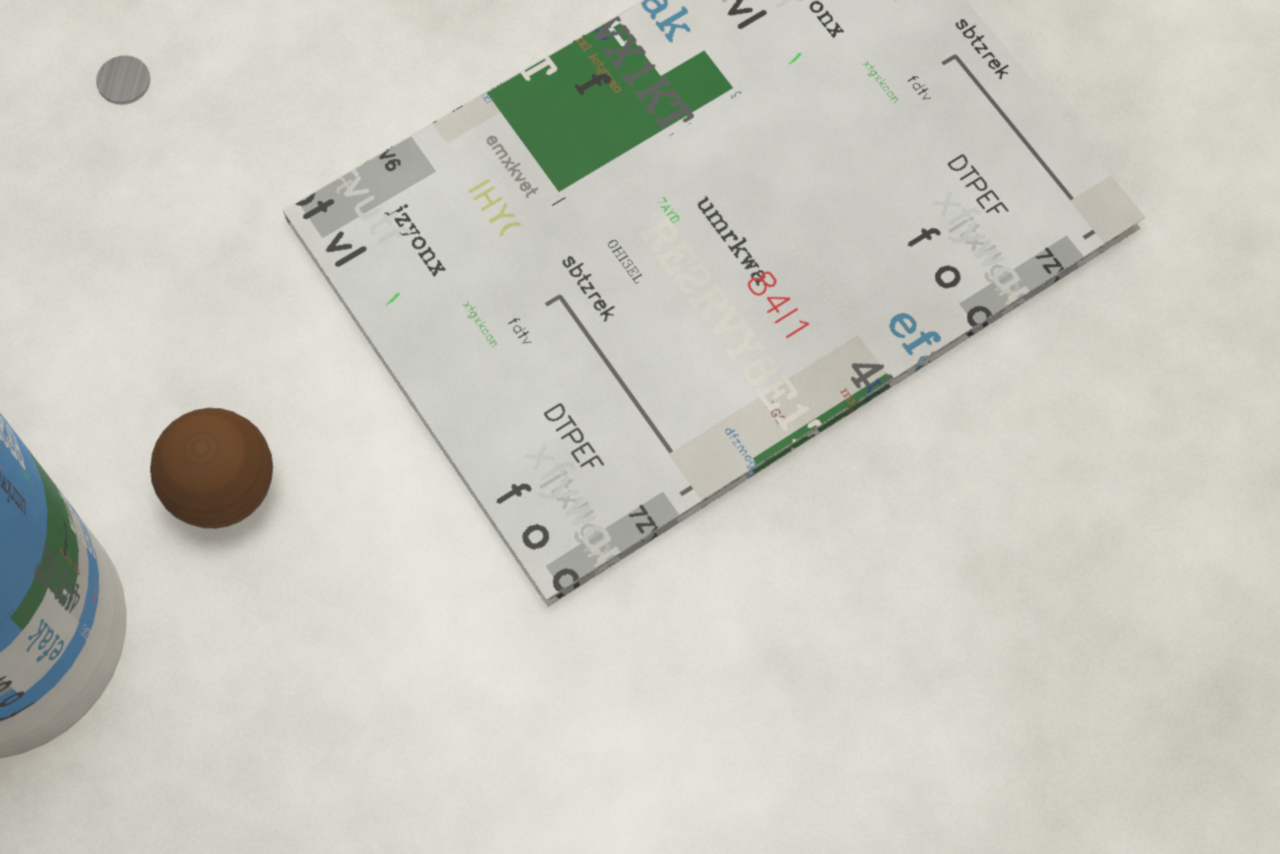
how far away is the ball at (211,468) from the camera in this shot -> Somewhere near 28.0in.
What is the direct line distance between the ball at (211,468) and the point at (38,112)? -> They're about 6.8in apart.
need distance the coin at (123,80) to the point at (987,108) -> It's about 12.2in.
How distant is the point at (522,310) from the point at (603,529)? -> About 3.3in, straight-line.
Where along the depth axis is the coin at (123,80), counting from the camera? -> Maybe 31.5in.
